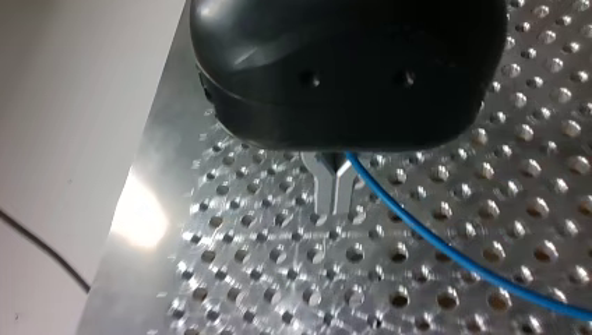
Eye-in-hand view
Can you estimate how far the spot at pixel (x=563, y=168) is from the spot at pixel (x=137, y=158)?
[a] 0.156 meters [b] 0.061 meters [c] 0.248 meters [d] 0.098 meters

c

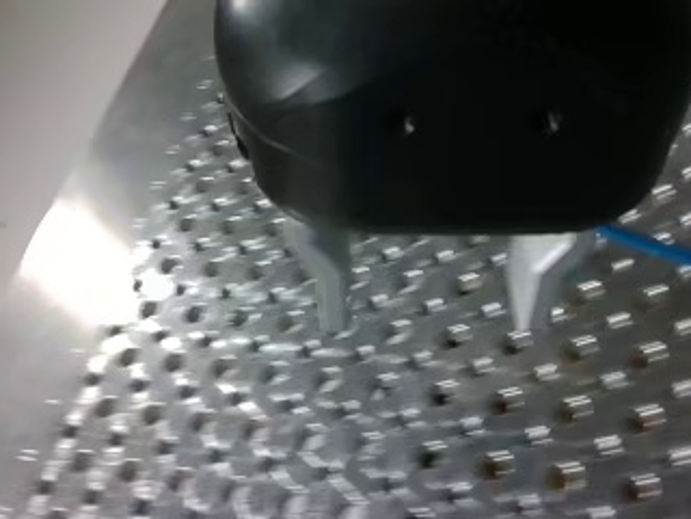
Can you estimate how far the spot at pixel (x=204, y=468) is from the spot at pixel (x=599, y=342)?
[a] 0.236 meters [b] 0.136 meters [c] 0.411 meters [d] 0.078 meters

b

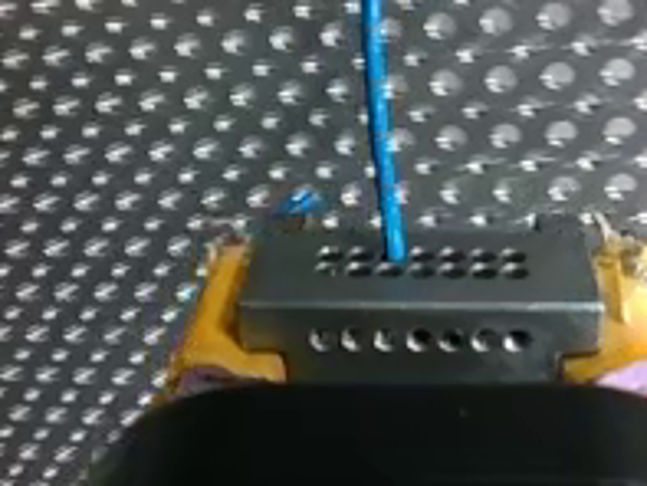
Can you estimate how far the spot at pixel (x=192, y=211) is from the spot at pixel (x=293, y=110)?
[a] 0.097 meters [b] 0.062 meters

b

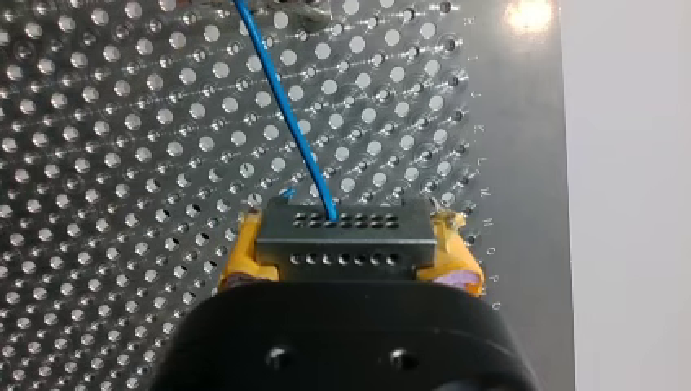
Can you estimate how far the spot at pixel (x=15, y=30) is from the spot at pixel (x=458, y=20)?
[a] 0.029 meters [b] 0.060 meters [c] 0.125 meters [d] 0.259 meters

d

